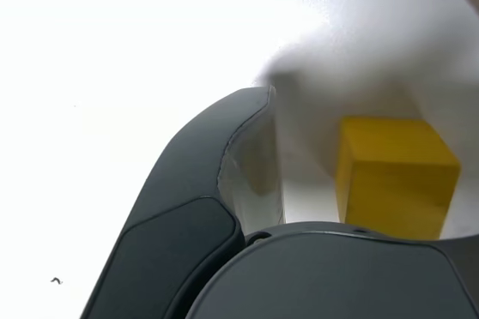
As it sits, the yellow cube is 45 mm tall.
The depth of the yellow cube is 126 mm.
